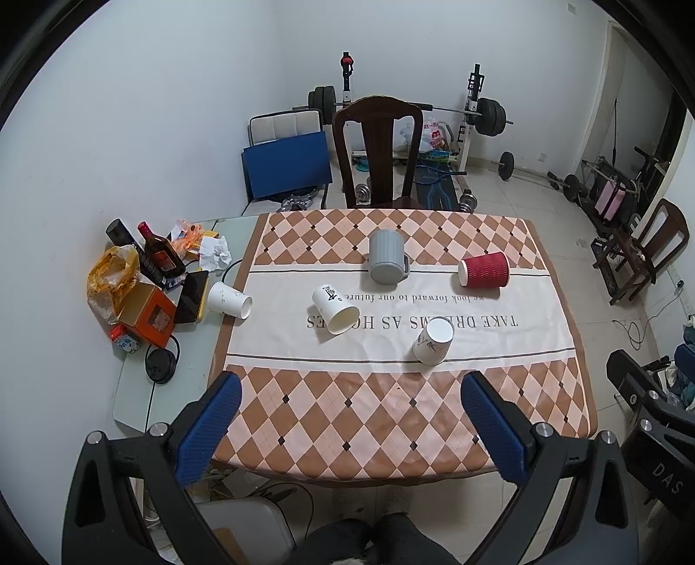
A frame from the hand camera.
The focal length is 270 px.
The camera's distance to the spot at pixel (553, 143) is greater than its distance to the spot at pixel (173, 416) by 139.5 centimetres.
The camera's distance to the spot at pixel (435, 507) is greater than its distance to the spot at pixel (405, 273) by 19.8 centimetres.
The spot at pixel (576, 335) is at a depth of 49.3 centimetres.
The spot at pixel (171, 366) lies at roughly 49.4 centimetres from the camera.
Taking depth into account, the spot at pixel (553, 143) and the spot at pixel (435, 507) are 322.6 centimetres apart.
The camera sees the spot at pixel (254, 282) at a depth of 63.5 centimetres.
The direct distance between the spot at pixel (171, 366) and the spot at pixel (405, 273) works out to 59.2 centimetres.
